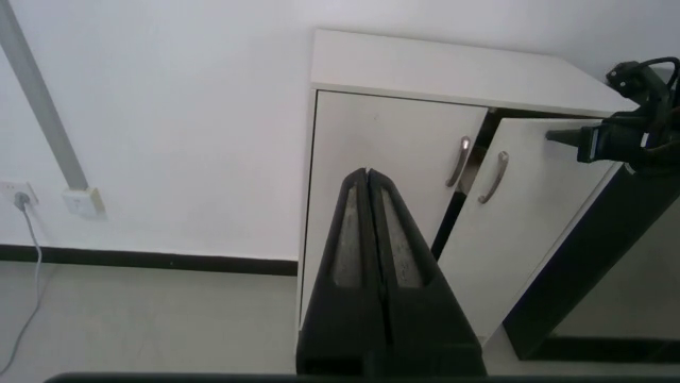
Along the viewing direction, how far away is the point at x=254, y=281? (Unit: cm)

100.6 cm.

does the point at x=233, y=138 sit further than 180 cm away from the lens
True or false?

False.

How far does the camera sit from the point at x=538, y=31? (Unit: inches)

25.5 in.

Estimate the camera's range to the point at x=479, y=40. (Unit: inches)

25.8 in.

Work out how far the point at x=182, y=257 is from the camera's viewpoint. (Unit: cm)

97.6 cm.

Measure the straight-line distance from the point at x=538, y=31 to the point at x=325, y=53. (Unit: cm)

43.1 cm.

